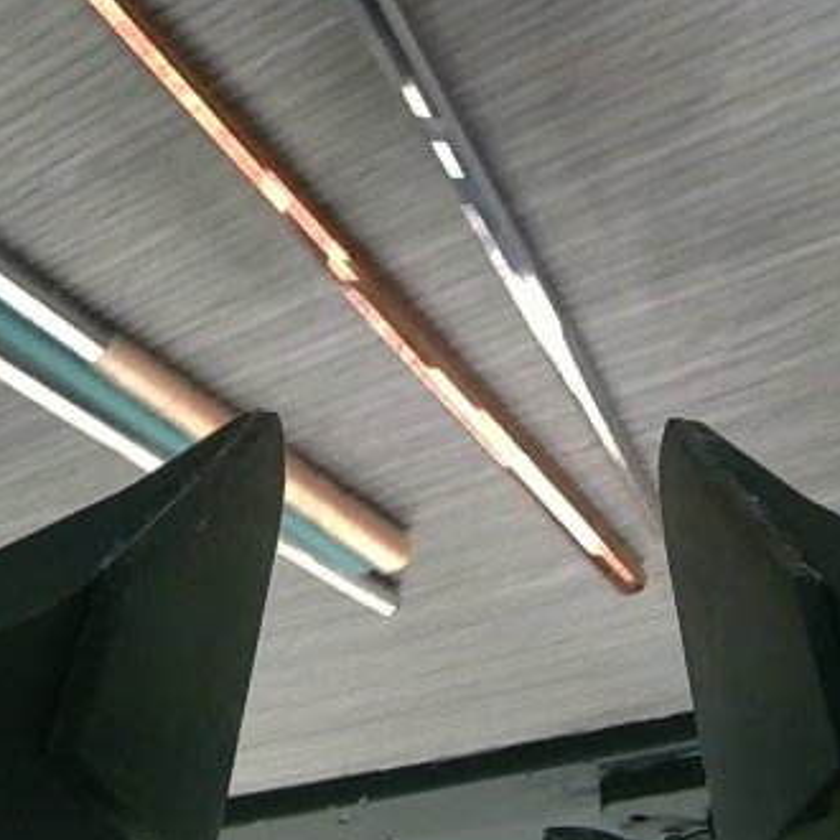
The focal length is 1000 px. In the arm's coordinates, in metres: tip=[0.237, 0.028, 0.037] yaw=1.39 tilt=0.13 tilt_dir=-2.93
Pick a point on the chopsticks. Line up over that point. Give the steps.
Chopsticks: pixel (258, 169)
Going straight down, the gripper lands at: (476, 317)
Offset right in the picture ≈ -0.032 m
Offset up in the picture ≈ 0.032 m
Picture right, in the arm's axes = (cos(yaw), sin(yaw)) = (cos(1.39), sin(1.39)) = (0.180, 0.984)
Picture up, in the arm's axes = (-sin(yaw), cos(yaw)) = (-0.984, 0.180)
Move = offset right × picture right + offset up × picture up = -0.032 × (0.180, 0.984) + 0.032 × (-0.984, 0.180) = (-0.037, -0.026) m
Goal = tip + move = (0.237, 0.028) + (-0.037, -0.026) = (0.200, 0.002) m
Length of the move = √((-0.037)² + (-0.026)²) = 0.045 m
Already lined up (within 0.02 m)? 0.045 ≥ 0.02, so no
